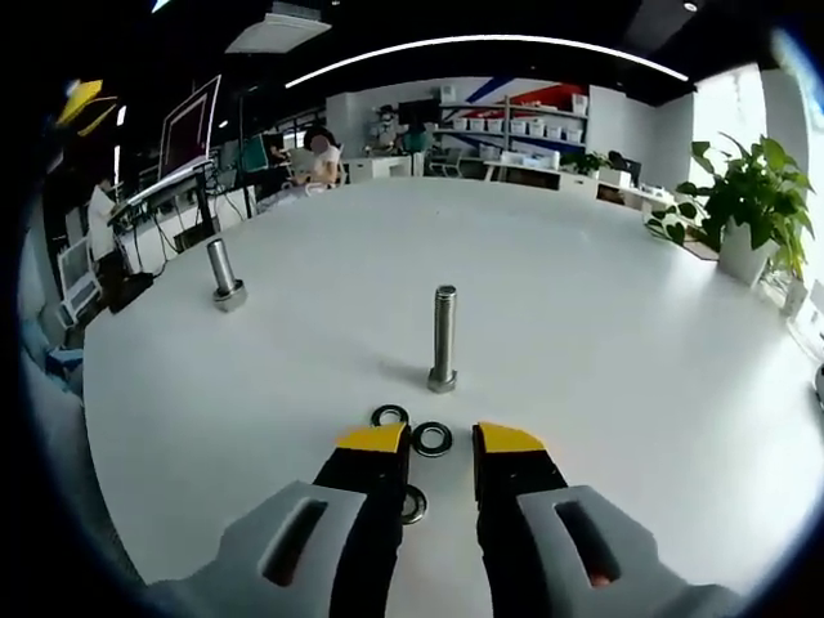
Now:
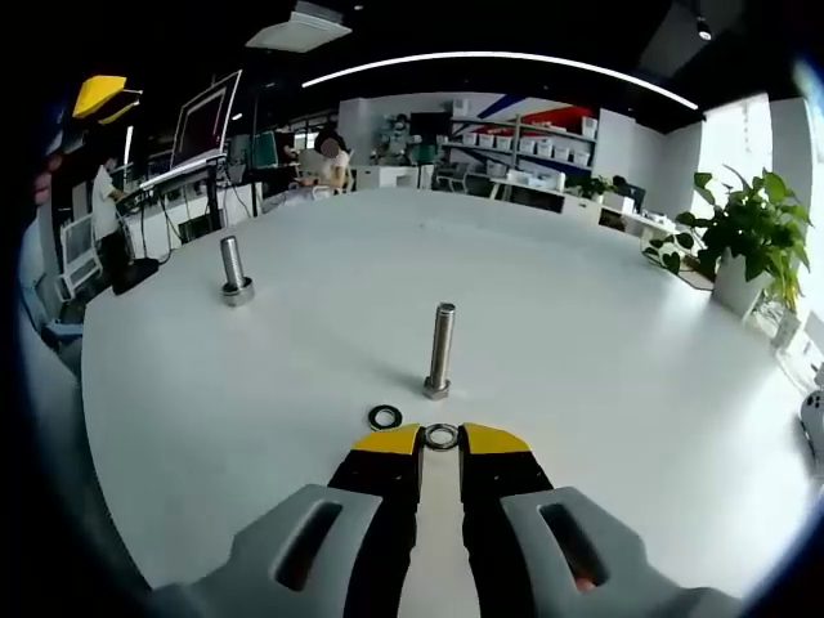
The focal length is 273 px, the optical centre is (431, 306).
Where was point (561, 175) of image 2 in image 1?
[556, 154]
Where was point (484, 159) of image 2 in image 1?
[476, 142]
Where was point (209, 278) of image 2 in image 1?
[201, 285]
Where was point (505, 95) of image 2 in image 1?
[492, 78]
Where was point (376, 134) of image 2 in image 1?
[365, 127]
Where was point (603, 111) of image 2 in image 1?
[592, 87]
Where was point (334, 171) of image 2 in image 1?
[325, 167]
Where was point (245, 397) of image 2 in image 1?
[240, 406]
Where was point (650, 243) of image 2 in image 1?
[653, 215]
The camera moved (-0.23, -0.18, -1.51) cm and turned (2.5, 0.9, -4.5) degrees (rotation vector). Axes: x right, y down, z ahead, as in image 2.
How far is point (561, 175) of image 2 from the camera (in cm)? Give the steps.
Match in image 1: (556, 154)
Lens distortion: too large to triangulate
Depth by eye ≈ 239.0 cm
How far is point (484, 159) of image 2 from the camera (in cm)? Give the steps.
Match in image 1: (476, 142)
Lens distortion: too large to triangulate
Depth by eye ≈ 366.9 cm
